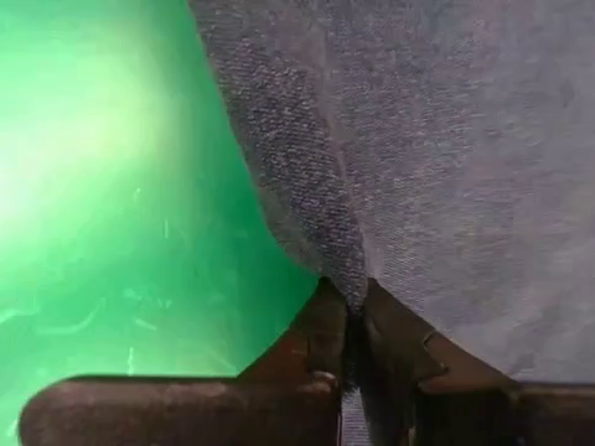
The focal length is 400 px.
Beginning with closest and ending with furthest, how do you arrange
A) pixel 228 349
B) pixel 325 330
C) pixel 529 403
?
pixel 529 403
pixel 325 330
pixel 228 349

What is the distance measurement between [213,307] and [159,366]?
0.026 m

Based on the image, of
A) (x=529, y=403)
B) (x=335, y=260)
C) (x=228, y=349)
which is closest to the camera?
(x=529, y=403)

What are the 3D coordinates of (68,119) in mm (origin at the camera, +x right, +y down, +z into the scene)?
(-69, -31, 120)

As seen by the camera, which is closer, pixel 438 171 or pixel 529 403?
pixel 529 403

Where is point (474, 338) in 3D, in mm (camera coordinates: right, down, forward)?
(74, 48, 166)

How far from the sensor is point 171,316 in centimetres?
13.6

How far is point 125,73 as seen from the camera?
125 mm

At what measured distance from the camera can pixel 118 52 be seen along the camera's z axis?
0.407 feet

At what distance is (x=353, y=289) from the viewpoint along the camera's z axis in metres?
0.094

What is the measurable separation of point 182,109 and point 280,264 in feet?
0.210

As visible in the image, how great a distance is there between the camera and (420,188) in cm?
15.1

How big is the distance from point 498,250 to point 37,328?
0.559 ft

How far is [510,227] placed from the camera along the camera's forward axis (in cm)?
16.7

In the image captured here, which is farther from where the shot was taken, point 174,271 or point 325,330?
point 174,271

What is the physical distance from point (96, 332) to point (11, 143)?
62 mm

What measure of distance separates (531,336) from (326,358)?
15.5cm

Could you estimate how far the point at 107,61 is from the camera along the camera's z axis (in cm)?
12.3

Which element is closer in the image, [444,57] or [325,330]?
[325,330]

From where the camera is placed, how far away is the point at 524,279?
0.174 metres

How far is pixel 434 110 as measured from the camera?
15.0 cm

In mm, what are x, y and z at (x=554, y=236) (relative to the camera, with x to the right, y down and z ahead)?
(115, 6, 177)

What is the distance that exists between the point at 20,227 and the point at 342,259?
3.72 inches
